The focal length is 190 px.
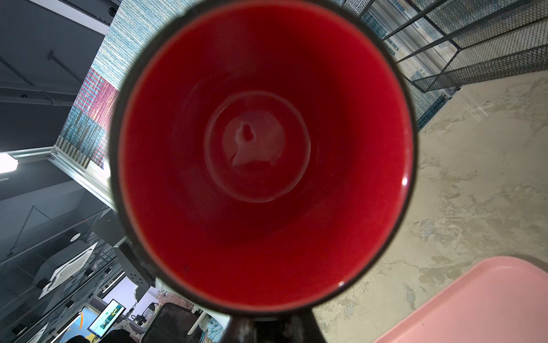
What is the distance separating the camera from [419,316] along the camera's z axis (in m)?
0.278

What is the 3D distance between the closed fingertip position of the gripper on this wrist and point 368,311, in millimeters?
372

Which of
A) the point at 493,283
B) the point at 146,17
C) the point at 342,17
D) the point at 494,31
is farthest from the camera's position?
the point at 146,17

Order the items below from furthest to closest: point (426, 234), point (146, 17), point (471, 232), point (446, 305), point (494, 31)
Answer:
1. point (146, 17)
2. point (494, 31)
3. point (426, 234)
4. point (471, 232)
5. point (446, 305)

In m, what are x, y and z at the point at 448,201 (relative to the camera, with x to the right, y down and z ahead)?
(0.331, 0.056, 0.359)

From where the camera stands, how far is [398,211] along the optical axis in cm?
6.1

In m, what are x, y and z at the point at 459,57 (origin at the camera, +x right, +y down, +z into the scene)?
(0.470, -0.261, 0.478)

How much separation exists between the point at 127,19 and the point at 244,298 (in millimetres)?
844

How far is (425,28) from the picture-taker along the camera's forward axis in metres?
0.510

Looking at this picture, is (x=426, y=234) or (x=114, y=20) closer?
(x=426, y=234)

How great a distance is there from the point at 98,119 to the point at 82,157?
0.161 meters

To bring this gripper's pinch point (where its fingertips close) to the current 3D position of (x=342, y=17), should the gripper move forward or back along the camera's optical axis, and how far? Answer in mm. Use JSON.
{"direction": "back", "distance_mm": 42}

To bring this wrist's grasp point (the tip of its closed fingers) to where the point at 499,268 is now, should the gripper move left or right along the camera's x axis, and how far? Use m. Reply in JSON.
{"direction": "right", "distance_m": 0.291}

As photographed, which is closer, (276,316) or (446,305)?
(276,316)

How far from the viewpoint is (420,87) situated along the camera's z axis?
0.492 meters

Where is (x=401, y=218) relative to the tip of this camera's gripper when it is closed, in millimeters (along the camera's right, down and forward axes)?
(42, -36, -34)

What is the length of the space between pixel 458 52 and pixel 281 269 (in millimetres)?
687

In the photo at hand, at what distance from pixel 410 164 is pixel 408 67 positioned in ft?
2.315

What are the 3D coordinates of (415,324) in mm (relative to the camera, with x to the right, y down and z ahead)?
(211, 211, 279)

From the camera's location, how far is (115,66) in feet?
2.083

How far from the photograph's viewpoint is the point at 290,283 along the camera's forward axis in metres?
0.068

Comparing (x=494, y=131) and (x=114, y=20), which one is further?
(x=114, y=20)

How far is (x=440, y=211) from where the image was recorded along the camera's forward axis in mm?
358

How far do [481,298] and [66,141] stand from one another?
3.752 ft

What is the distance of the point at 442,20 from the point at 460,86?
0.191 m

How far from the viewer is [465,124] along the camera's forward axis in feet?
1.429

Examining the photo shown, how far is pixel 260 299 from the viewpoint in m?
0.062
